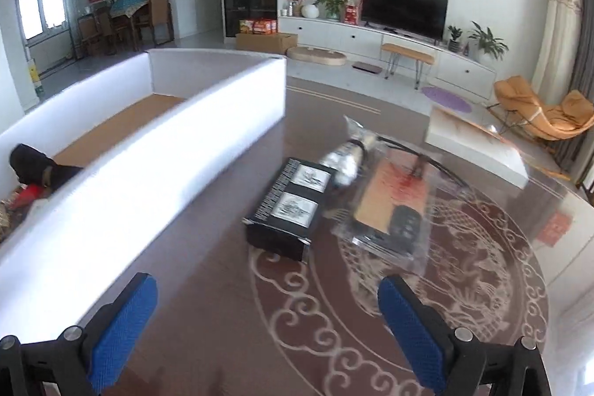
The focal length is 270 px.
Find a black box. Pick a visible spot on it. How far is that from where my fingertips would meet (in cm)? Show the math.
Where the fingertips would meet: pixel (267, 273), depth ~ 12.9 cm
Black box: pixel (282, 225), depth ~ 20.8 cm
Forward = object depth - fingertip depth = 20.8 - 12.9 = 7.9 cm
Right of the fingertips ~ 1.2 cm
Down from the fingertips ~ -1.6 cm
Straight-line distance = sqrt(forward**2 + right**2 + down**2) = sqrt(7.9**2 + 1.2**2 + (-1.6)**2) = 8.1 cm
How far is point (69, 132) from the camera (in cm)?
37.4
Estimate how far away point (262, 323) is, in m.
0.184
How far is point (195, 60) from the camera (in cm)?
41.4
